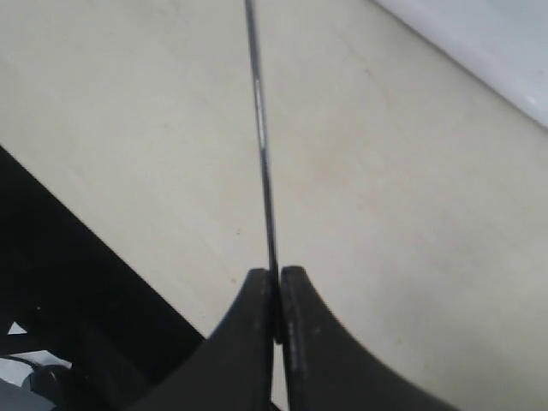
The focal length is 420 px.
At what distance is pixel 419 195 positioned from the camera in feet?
0.535

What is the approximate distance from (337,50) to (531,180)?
83mm

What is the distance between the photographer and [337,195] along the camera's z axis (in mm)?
174

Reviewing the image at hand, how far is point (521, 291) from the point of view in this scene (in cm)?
16.0

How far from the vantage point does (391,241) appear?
6.75 inches

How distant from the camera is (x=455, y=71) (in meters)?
0.148

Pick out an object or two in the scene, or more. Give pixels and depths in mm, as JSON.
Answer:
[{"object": "bare desk", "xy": [128, 128], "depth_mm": 199}, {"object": "tray", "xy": [496, 43], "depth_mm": 137}, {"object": "skewer", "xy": [261, 128], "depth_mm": 176}]

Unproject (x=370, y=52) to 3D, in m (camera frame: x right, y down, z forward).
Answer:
(0.036, -0.050, 0.156)

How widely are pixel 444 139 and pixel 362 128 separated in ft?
0.098

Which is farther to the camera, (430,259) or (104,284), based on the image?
(104,284)

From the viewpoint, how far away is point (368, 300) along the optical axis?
0.596 ft

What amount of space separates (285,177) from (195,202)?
0.047 meters

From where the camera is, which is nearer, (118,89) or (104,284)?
(118,89)

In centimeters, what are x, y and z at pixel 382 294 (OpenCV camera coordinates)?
(4.6, 4.5, 17.9)

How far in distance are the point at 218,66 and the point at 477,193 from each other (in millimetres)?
113

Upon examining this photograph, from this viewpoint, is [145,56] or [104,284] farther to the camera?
[104,284]

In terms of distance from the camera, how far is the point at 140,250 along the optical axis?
21.5 centimetres

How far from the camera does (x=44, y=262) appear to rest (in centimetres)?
27.8
